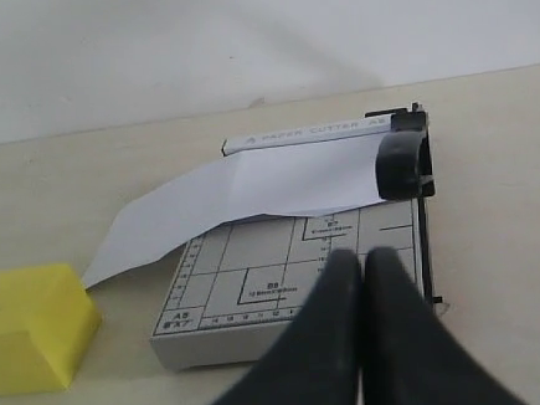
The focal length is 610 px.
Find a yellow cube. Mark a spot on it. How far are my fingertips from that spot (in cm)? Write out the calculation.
Where the fingertips would meet: at (362, 294), depth ≈ 12.1 cm
Yellow cube: at (36, 321), depth ≈ 40.9 cm
Forward = object depth − fingertip depth = 40.9 − 12.1 = 28.8 cm
Right of the fingertips ≈ -21.5 cm
Down from the fingertips ≈ 9.9 cm
Total distance = √(forward² + right² + down²) = √(28.8² + (-21.5)² + 9.9²) = 37.3 cm
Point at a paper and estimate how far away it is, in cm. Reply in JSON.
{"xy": [320, 178], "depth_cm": 51.1}
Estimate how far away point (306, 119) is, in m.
0.683
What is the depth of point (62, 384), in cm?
42.6
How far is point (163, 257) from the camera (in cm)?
52.7
